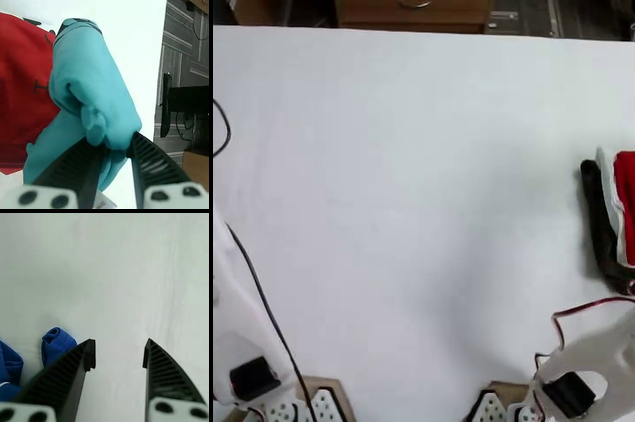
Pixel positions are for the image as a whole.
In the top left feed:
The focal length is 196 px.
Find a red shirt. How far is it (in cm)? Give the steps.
Location: (15, 87)
Edge pixels: (22, 19), (22, 169)
Apparent span = 169 - 19 = 150 px
Physical span ≈ 16.6 cm
Depth = focal length × physical span / apparent span = 196 × 16.6 / 150 = 21.7 cm
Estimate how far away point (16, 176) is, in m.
0.250
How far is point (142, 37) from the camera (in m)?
0.386
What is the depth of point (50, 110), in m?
0.226
